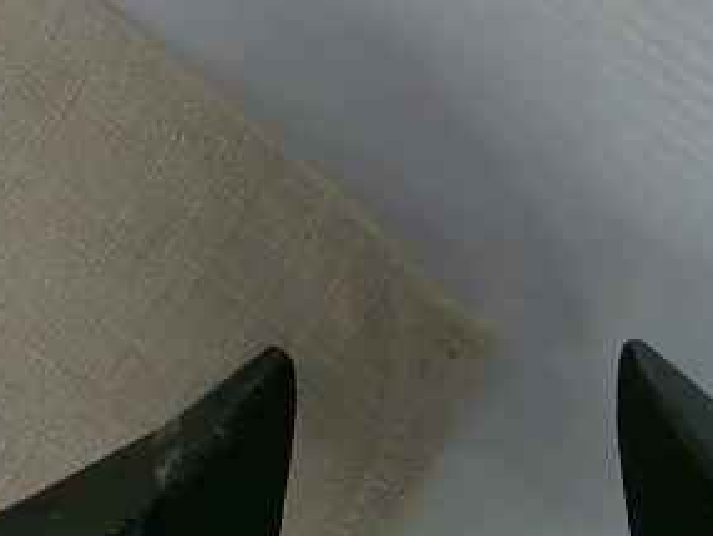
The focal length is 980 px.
**Question:** please estimate depth for the spot at (686, 33)
A: 29.0 centimeters B: 56.5 centimeters C: 14.9 centimeters
**Answer:** C

**Question:** In three-dimensional space, how far apart are the spot at (524, 228) and the spot at (686, 33)?
A: 2.6 centimeters B: 4.0 centimeters
**Answer:** B

**Question:** How far away does the spot at (28, 370) sit from the point where this was shot?
A: 7.1 centimeters B: 15.0 centimeters
**Answer:** B

**Question:** Find the distance between the spot at (452, 168) and the camera.
A: 44.1 centimeters B: 25.7 centimeters C: 75.8 centimeters D: 14.9 centimeters
**Answer:** D

